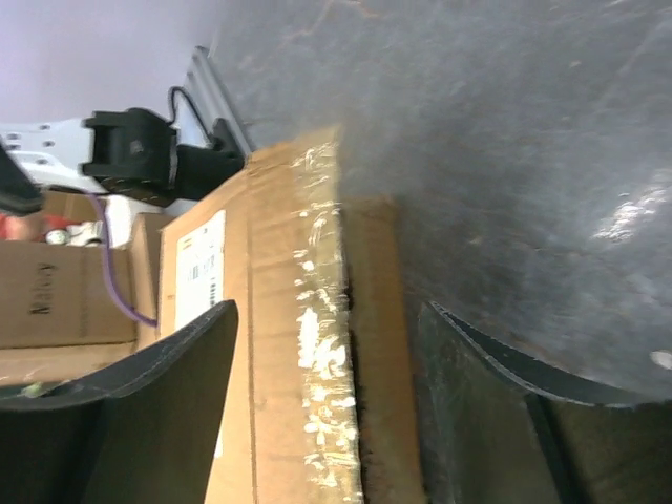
**Tell me how far into the scene pixel (216,111) sits, measured from the camera.**
Around 57.0 cm

**Distance from camera to pixel (432,181): does it exceed 10 cm? (Y/N)**
Y

**How distant is pixel (537,456) from pixel (216,111)?**
Around 58.8 cm

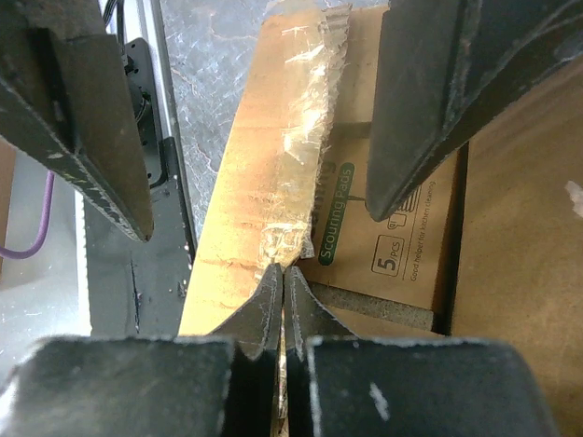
**Tell me how far into the scene pixel (348,108) sits, measured from the camera.**
Around 18.2 cm

**Distance from camera to pixel (201,163): does it exceed 15 cm? (Y/N)**
Y

**How distant is pixel (348,108) from pixel (508,291)?**
Around 11.0 cm

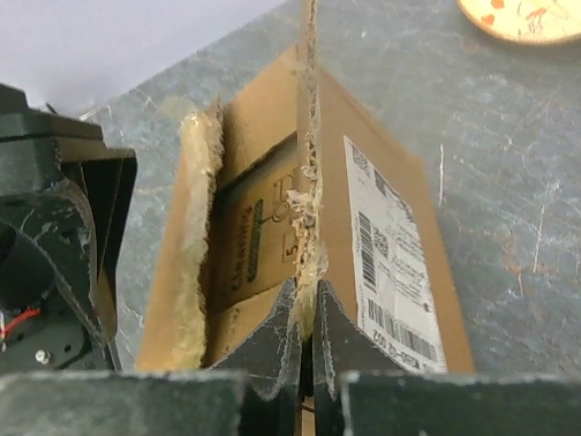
**Tell me how far into the scene pixel (372,222) sits, measured from the camera.**
Around 20.9 cm

**Distance from camera to pixel (420,242): does it exceed 20 cm? (Y/N)**
Y

**How distant is pixel (499,189) from pixel (414,118)?**
Around 11.5 cm

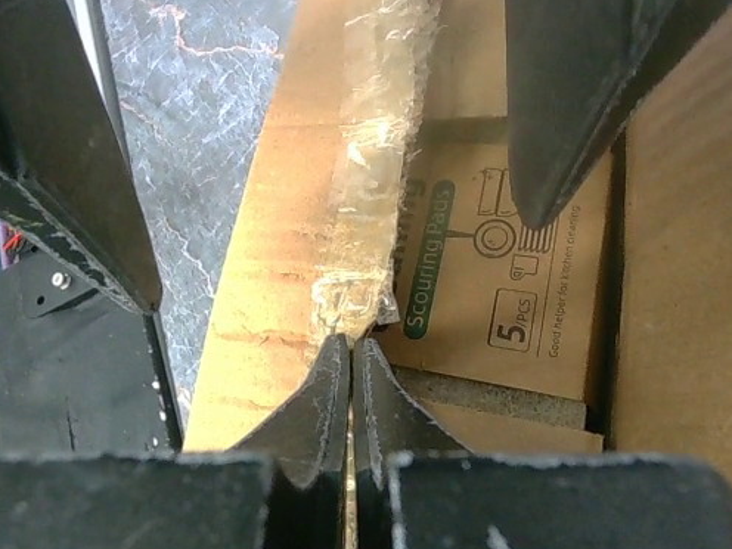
**Tell me how far into the scene pixel (620,447) sits, measured from the camera.**
Around 14.0 cm

**Distance from camera to pixel (555,319): does it exceed 30 cm? (Y/N)**
N

**How distant is pixel (127,205) from pixel (163,247)?**
Around 25.9 cm

